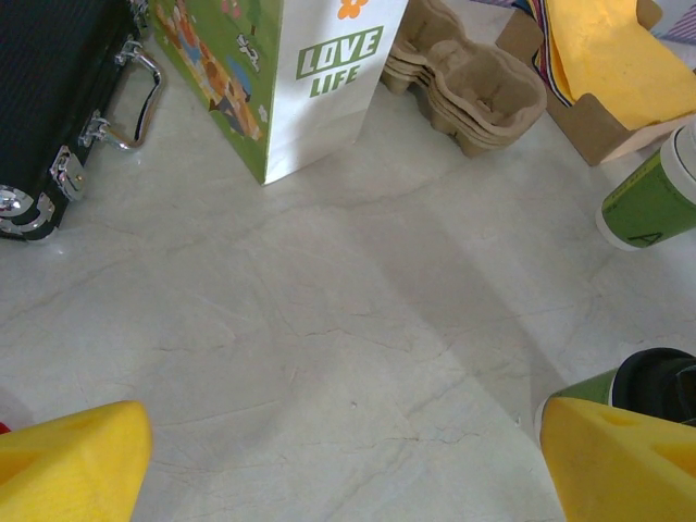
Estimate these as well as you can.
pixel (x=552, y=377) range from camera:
367 millimeters
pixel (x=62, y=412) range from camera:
285 millimeters
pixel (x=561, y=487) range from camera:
87 millimeters
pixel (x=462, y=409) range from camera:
340 millimeters
